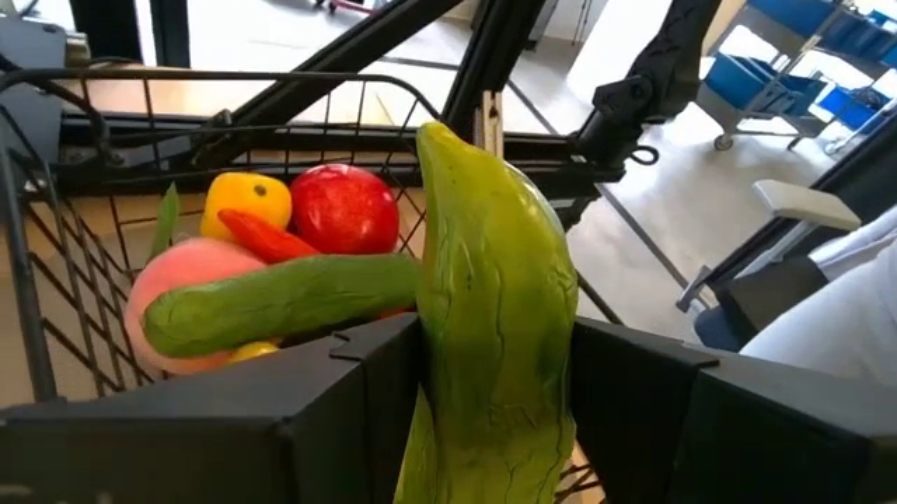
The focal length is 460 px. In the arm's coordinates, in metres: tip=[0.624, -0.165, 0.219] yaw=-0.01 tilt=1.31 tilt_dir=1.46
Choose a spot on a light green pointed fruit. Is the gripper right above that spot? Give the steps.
Light green pointed fruit: at (491, 282)
Spot straight below the gripper: (494, 336)
Error right in the image ≈ -0.010 m
Error up in the image ≈ -0.006 m (measured parallel to the ground, though from here the point appears above the landing spot)
Image right, in the arm's axes = (cos(yaw), sin(yaw)) = (cos(-0.01), sin(-0.01)) = (1.000, -0.010)
Image up, in the arm's axes = (-sin(yaw), cos(yaw)) = (0.010, 1.000)
Move = error right × image right + error up × image up = -0.010 × (1.000, -0.010) + (-0.006) × (0.010, 1.000) = (-0.010, -0.006) m
Target = tip + move = (0.624, -0.165) + (-0.010, -0.006) = (0.614, -0.171) m
Length of the move = √((-0.010)² + (-0.006)²) = 0.012 m
Lined up (within 0.02 m)? 0.012 < 0.02, so yes
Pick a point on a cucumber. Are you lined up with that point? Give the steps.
Cucumber: at (282, 300)
Spot straight below the gripper: (494, 336)
Error right in the image ≈ -0.064 m
Error up in the image ≈ 0.077 m
Image right, in the arm's axes = (cos(yaw), sin(yaw)) = (cos(-0.01), sin(-0.01)) = (1.000, -0.010)
Image up, in the arm's axes = (-sin(yaw), cos(yaw)) = (0.010, 1.000)
Move = error right × image right + error up × image up = -0.064 × (1.000, -0.010) + 0.077 × (0.010, 1.000) = (-0.063, 0.078) m
Target = tip + move = (0.624, -0.165) + (-0.063, 0.078) = (0.561, -0.087) m
Length of the move = √((-0.063)² + 0.078²) = 0.100 m
Lined up (within 0.02 m)? 0.100 ≥ 0.02, so no
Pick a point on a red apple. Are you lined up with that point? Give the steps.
Red apple: at (344, 209)
Spot straight below the gripper: (494, 336)
Error right in the image ≈ -0.054 m
Error up in the image ≈ 0.168 m
Image right, in the arm's axes = (cos(yaw), sin(yaw)) = (cos(-0.01), sin(-0.01)) = (1.000, -0.010)
Image up, in the arm's axes = (-sin(yaw), cos(yaw)) = (0.010, 1.000)
Move = error right × image right + error up × image up = -0.054 × (1.000, -0.010) + 0.168 × (0.010, 1.000) = (-0.052, 0.169) m
Target = tip + move = (0.624, -0.165) + (-0.052, 0.169) = (0.572, 0.004) m
Length of the move = √((-0.052)² + 0.169²) = 0.177 m
Lined up (within 0.02 m)? 0.177 ≥ 0.02, so no
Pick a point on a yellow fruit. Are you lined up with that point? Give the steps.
Yellow fruit: at (245, 199)
Spot straight below the gripper: (494, 336)
Error right in the image ≈ -0.106 m
Error up in the image ≈ 0.149 m
Image right, in the arm's axes = (cos(yaw), sin(yaw)) = (cos(-0.01), sin(-0.01)) = (1.000, -0.010)
Image up, in the arm's axes = (-sin(yaw), cos(yaw)) = (0.010, 1.000)
Move = error right × image right + error up × image up = -0.106 × (1.000, -0.010) + 0.149 × (0.010, 1.000) = (-0.105, 0.150) m
Target = tip + move = (0.624, -0.165) + (-0.105, 0.150) = (0.519, -0.015) m
Length of the move = √((-0.105)² + 0.150²) = 0.183 m
Lined up (within 0.02 m)? 0.183 ≥ 0.02, so no
